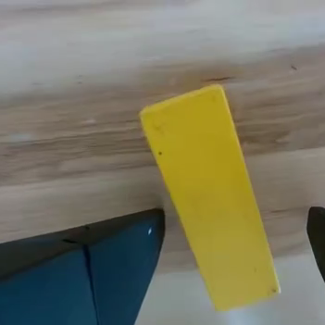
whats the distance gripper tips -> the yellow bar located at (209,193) 23 mm away.
